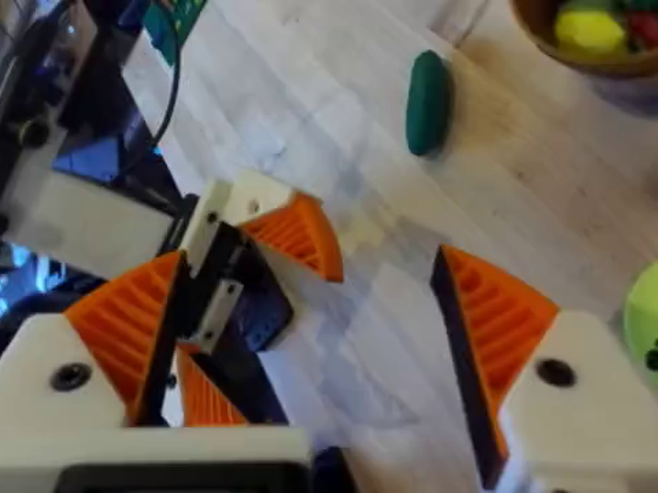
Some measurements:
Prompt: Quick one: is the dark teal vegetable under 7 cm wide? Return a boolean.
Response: true

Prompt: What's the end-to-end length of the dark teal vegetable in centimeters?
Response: 8.7 cm

